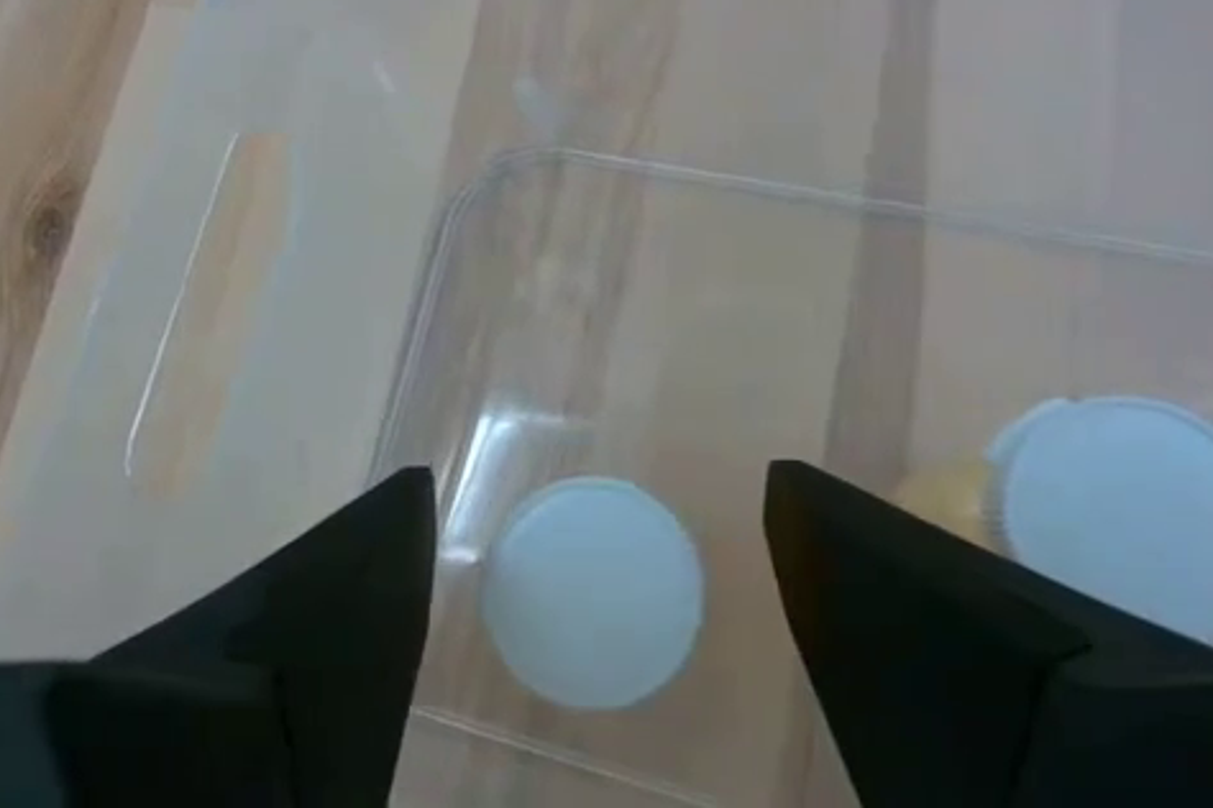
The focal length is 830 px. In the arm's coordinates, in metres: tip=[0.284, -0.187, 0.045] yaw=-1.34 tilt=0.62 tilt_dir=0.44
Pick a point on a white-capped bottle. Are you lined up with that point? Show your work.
White-capped bottle: pixel (589, 591)
Spot straight below the gripper: (595, 501)
Offset right in the image ≈ -0.001 m
Offset up in the image ≈ -0.011 m
Image right, in the arm's axes = (cos(yaw), sin(yaw)) = (cos(-1.34), sin(-1.34)) = (0.229, -0.973)
Image up, in the arm's axes = (-sin(yaw), cos(yaw)) = (0.973, 0.229)
Move = offset right × image right + offset up × image up = -0.001 × (0.229, -0.973) + (-0.011) × (0.973, 0.229) = (-0.011, -0.002) m
Goal = tip + move = (0.284, -0.187) + (-0.011, -0.002) = (0.273, -0.189) m
Distance to move = √((-0.011)² + (-0.002)²) = 0.011 m
Lined up (within 0.02 m)? 0.011 < 0.02, so yes
